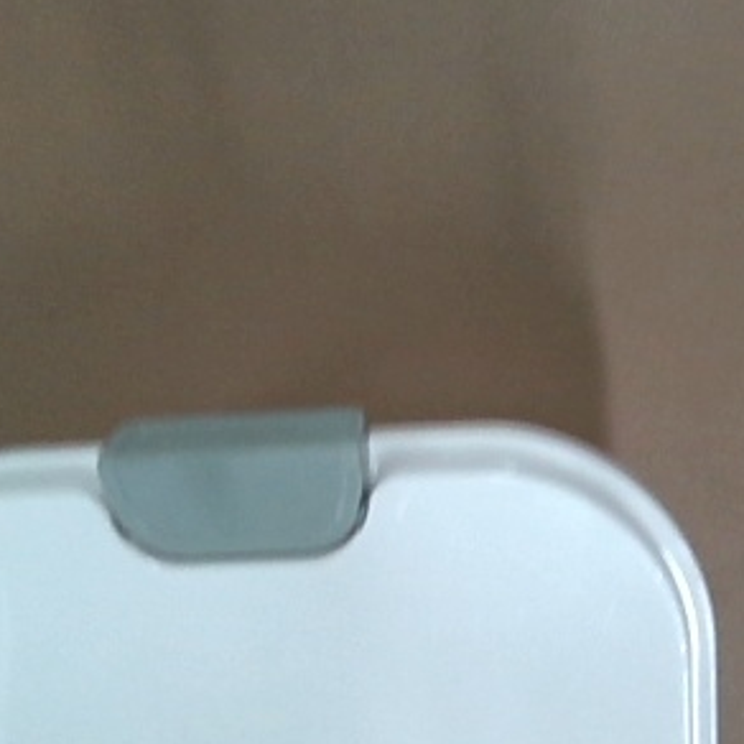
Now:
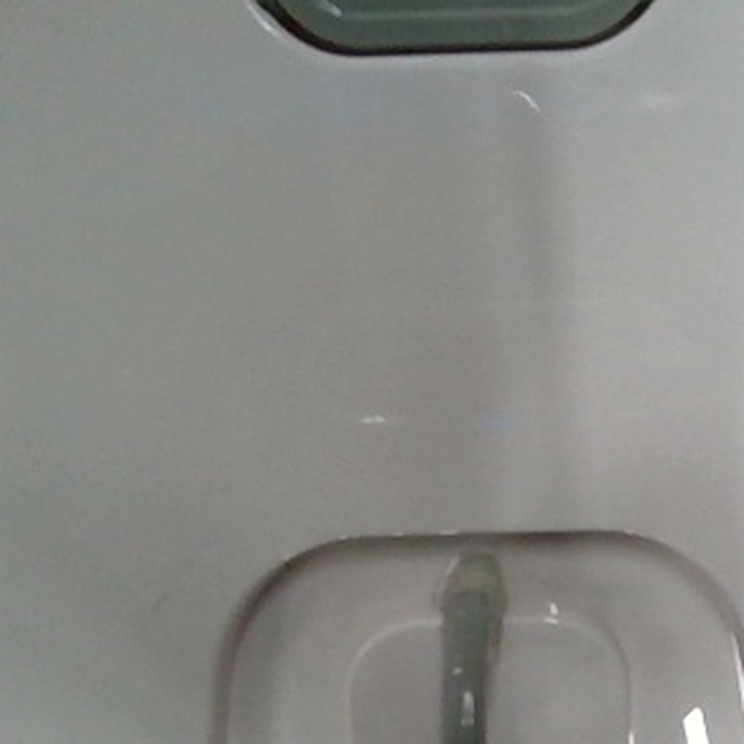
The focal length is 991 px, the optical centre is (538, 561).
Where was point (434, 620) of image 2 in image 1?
out of view
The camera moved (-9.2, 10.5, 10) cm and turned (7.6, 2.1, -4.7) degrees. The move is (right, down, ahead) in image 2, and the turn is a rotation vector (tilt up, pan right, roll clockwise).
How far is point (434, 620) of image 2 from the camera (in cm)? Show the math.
In image 1: out of view, so can't triangulate
Depth by eye ≈ 16.2 cm
